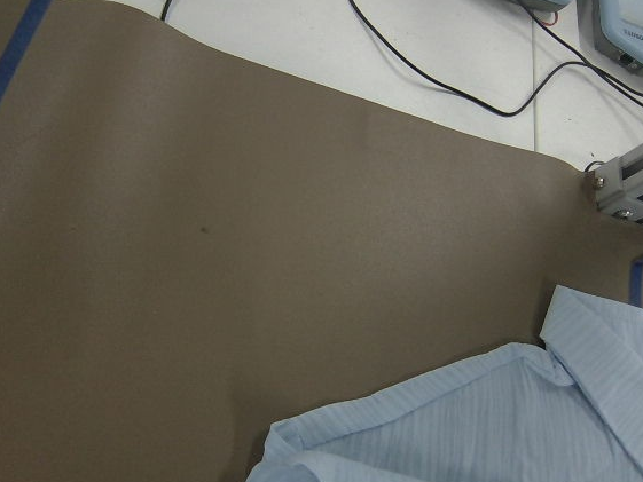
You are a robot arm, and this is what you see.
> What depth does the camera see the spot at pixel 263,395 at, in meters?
~0.257 m.
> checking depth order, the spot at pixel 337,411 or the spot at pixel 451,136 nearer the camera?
The spot at pixel 337,411.
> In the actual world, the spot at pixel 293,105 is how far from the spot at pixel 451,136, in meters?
~0.107 m.
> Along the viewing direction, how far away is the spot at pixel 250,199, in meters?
~0.292 m.
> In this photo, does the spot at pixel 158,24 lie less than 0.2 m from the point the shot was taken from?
Nope.
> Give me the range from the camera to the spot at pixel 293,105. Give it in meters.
~0.323 m.
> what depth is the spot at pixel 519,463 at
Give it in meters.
~0.284 m.
